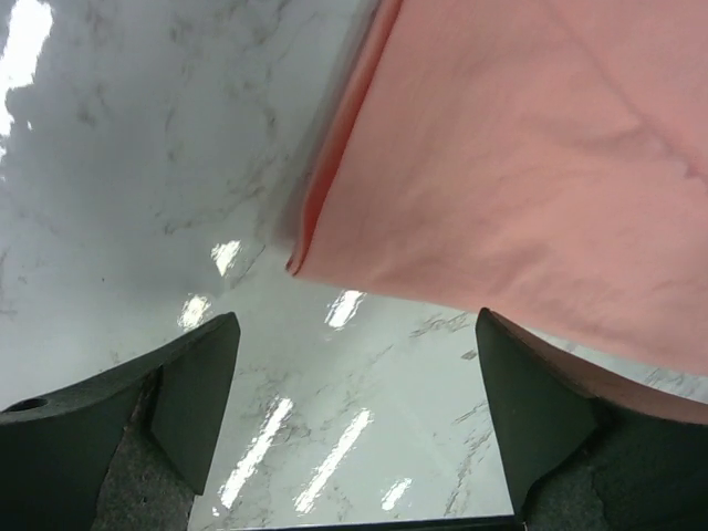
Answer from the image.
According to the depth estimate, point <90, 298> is 14.1 centimeters from the camera.
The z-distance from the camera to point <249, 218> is 15.2 centimeters.
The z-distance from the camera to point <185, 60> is 12.2 centimeters.
